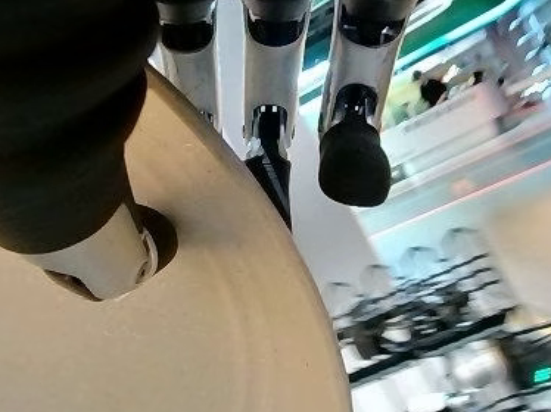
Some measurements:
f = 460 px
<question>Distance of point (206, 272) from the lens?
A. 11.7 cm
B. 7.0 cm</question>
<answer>A</answer>
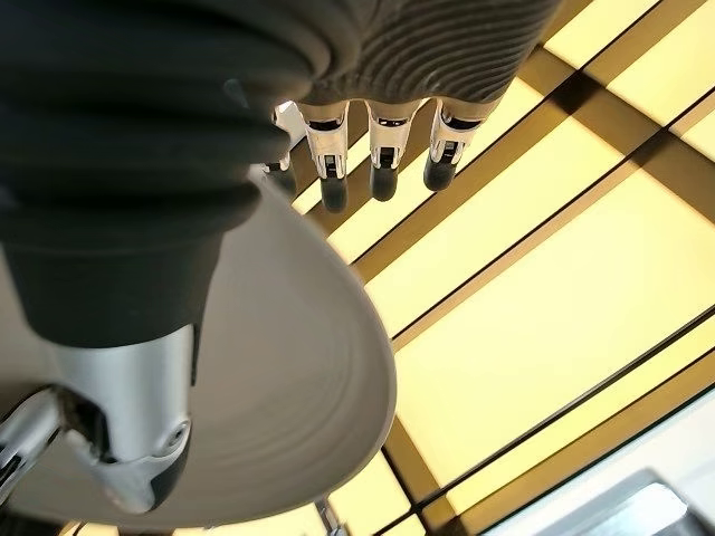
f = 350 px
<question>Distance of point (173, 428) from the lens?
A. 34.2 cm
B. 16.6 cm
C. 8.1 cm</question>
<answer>C</answer>
